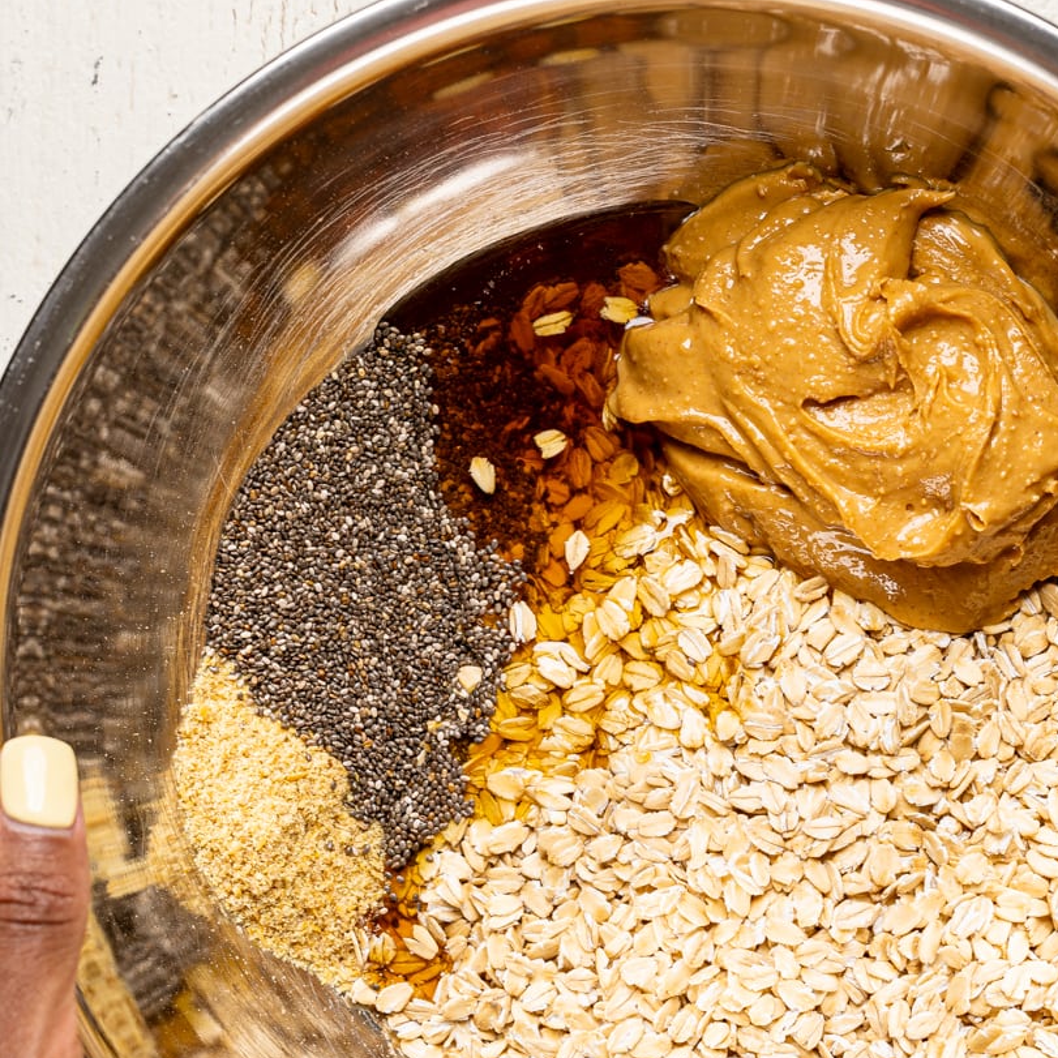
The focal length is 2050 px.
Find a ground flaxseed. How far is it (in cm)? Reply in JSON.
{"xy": [274, 826], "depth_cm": 39.4}
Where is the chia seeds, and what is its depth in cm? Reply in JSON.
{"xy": [365, 592], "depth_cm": 40.5}
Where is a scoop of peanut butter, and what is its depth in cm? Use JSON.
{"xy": [890, 398], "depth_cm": 38.9}
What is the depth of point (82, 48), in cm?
42.8
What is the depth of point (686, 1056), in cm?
39.9
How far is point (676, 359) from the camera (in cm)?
39.8
